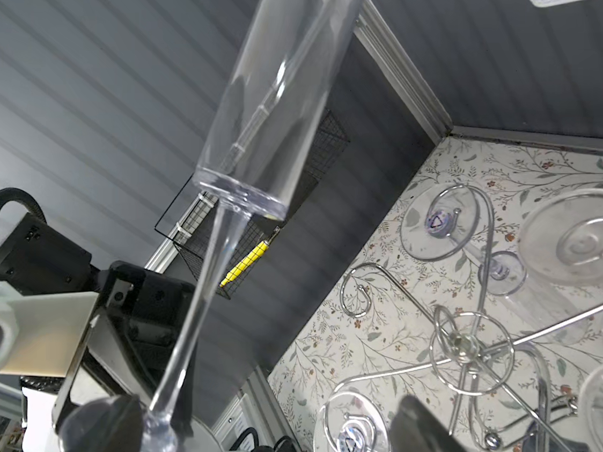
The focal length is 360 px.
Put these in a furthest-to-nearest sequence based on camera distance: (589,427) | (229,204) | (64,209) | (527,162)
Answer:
(527,162), (64,209), (589,427), (229,204)

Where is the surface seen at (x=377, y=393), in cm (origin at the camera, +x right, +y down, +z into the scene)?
(13.1, 28.1, 67.9)

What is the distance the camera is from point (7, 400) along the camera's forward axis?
2.193 ft

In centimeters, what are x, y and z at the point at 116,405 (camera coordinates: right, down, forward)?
(-4.4, 3.9, 8.3)

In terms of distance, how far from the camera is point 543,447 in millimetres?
483

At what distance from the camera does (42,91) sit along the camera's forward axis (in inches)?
22.33

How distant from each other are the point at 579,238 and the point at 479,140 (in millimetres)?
654

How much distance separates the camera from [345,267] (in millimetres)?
969

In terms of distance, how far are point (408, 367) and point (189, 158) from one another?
0.545 metres

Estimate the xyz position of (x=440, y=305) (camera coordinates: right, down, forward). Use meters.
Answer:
(0.240, 0.131, 0.671)

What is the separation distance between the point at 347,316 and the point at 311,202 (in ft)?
0.835

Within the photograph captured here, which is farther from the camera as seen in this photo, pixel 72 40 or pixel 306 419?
pixel 306 419

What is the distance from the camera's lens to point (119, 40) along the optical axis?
598 millimetres

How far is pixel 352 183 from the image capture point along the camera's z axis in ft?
2.954

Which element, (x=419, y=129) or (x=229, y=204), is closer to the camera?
(x=229, y=204)

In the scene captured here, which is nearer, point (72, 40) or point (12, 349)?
point (12, 349)

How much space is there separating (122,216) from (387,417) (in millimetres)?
594

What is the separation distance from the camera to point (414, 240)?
80.2 cm

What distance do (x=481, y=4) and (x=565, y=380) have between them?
528 mm

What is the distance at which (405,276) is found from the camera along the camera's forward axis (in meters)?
0.773

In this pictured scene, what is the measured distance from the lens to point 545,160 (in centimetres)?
70.4

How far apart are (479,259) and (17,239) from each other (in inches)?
26.92

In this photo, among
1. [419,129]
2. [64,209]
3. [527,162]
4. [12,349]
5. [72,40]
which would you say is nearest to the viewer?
[12,349]
